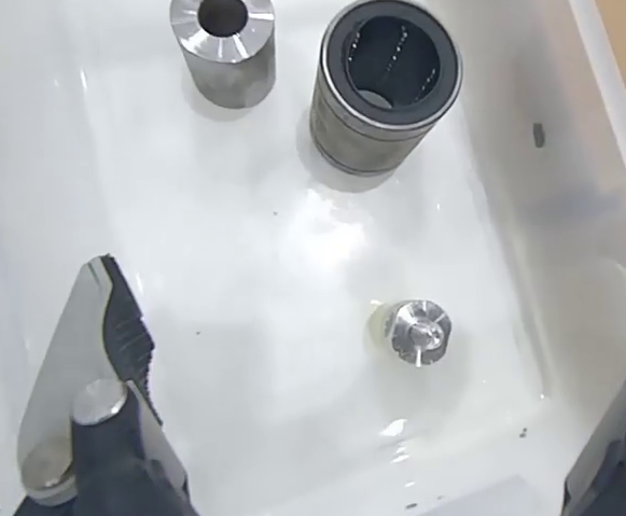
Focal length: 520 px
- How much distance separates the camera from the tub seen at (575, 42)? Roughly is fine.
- roughly 16 cm
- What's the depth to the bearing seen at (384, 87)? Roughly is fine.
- roughly 23 cm
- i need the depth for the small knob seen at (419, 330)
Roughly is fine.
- roughly 21 cm
